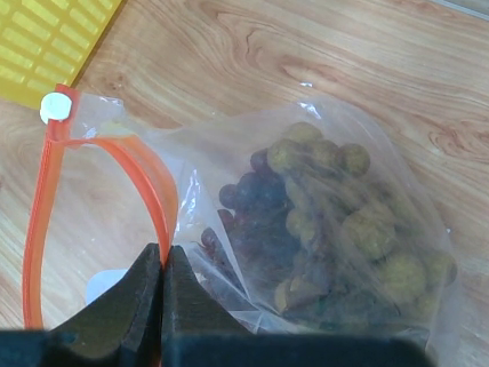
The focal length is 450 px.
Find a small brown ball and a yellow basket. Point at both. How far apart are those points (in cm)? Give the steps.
Small brown ball: at (353, 158), depth ≈ 32.3 cm
Yellow basket: at (0, 12), depth ≈ 33.7 cm
Gap across the image ≈ 28.7 cm
Depth gap = 33.7 - 32.3 = 1.4 cm
Straight-line distance = sqrt(gap across the image^2 + depth gap^2) = sqrt(28.7^2 + 1.4^2) = 28.7 cm
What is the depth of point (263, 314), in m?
0.310
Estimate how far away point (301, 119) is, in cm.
35.2
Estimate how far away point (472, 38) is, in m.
0.313
